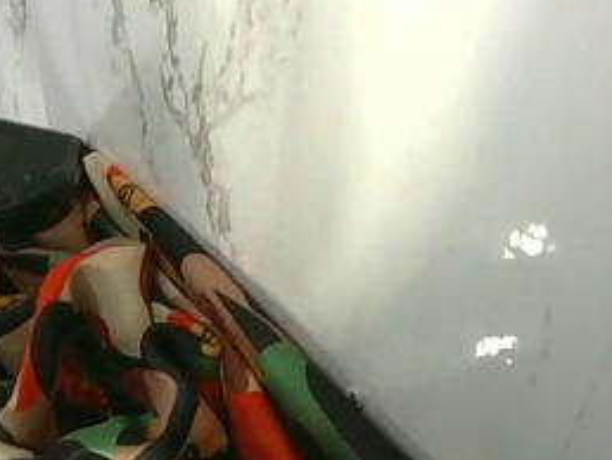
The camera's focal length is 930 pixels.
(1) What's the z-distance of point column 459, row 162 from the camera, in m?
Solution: 0.08 metres
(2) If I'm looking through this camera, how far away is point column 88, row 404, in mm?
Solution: 139 millimetres
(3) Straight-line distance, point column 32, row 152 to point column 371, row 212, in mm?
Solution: 79 millimetres
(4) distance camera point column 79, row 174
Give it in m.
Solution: 0.16 metres
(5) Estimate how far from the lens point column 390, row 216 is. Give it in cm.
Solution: 9 centimetres
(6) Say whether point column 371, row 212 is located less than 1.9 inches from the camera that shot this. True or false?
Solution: False
